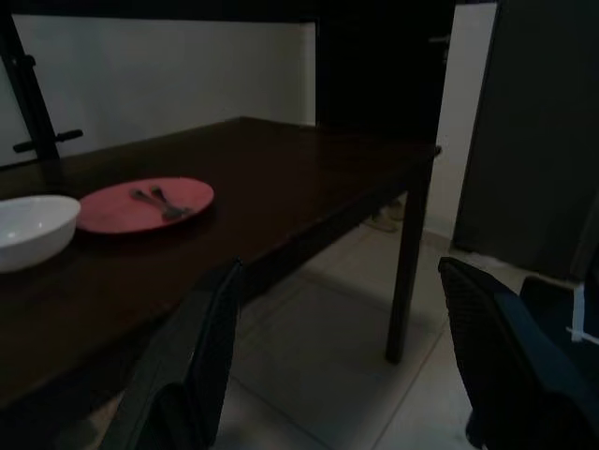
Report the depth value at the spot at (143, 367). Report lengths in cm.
6.5
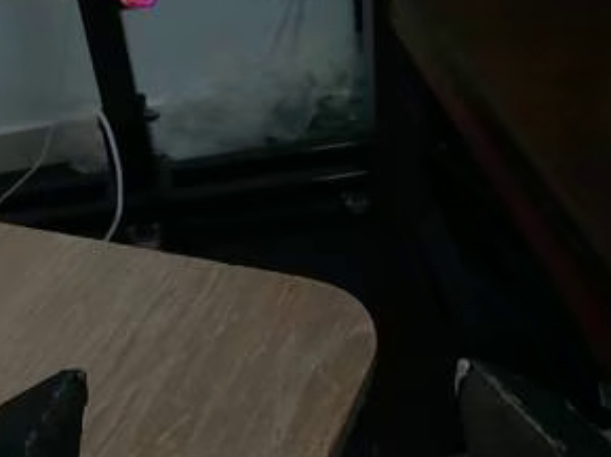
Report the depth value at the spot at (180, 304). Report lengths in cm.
26.5
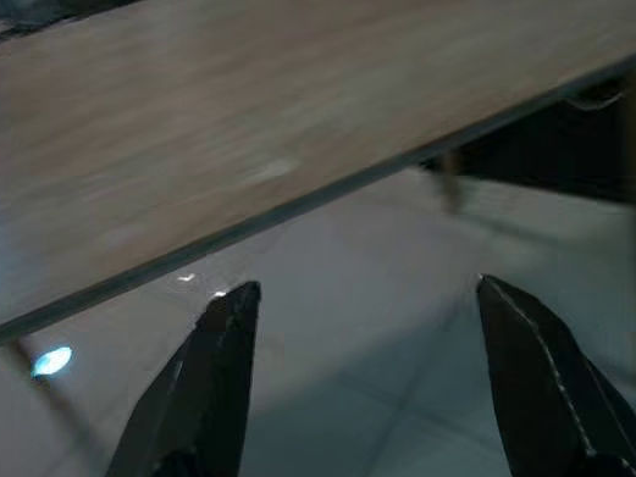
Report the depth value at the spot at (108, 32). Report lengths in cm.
82.7
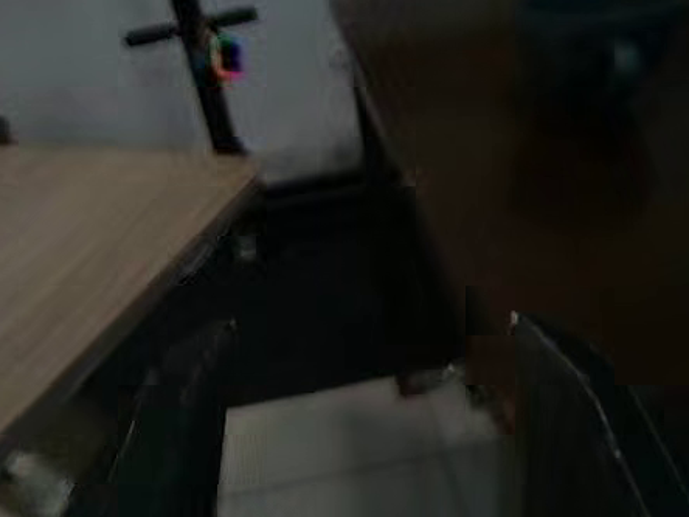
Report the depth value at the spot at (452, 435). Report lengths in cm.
104.9
